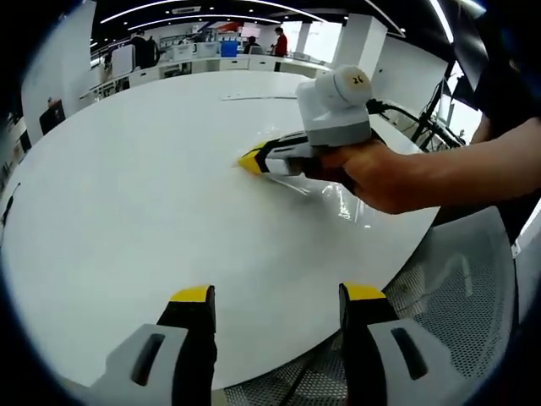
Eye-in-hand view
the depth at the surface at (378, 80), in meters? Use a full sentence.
The surface at (378, 80) has a depth from the camera of 3.378 meters.
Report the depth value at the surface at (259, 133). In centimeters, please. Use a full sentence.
Measured from the camera, the surface at (259, 133) is 34.9 centimeters away.
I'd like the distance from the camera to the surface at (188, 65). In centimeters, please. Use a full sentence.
The surface at (188, 65) sits 297.7 centimeters from the camera.
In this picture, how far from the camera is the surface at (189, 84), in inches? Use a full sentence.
The range from the camera to the surface at (189, 84) is 22.9 inches.
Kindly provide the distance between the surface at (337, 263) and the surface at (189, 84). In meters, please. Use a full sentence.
Between the surface at (337, 263) and the surface at (189, 84), the distance is 0.832 meters.
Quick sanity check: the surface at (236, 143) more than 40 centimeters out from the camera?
no
